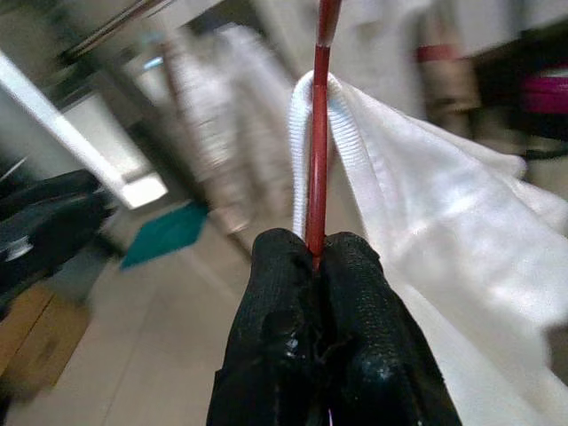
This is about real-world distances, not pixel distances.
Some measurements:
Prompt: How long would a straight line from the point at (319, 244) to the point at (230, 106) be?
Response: 51.3cm

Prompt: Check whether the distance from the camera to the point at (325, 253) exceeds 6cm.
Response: yes

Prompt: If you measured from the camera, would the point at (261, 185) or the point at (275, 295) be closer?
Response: the point at (275, 295)

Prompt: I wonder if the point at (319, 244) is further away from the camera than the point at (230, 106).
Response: no

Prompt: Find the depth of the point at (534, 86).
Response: 102.2cm

